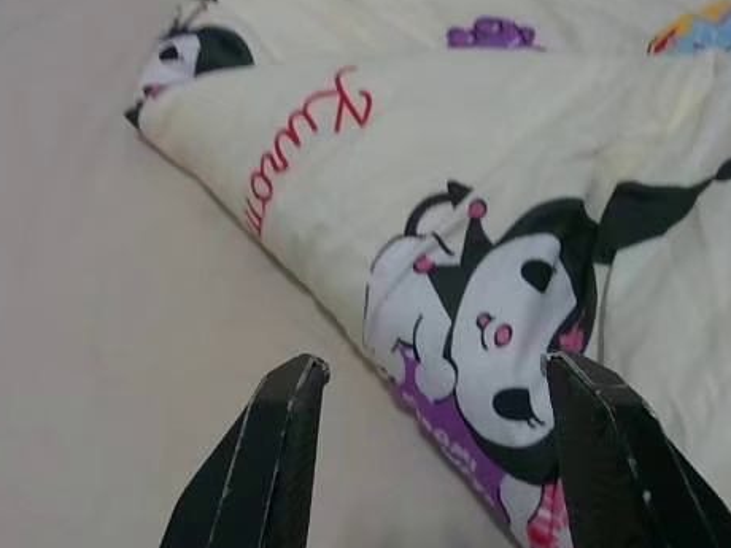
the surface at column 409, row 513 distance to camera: 36.2 cm
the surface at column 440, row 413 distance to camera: 33.2 cm
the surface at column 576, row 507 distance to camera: 9.8 cm
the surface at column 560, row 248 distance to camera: 33.3 cm
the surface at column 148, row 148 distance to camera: 53.3 cm
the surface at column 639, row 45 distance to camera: 53.2 cm
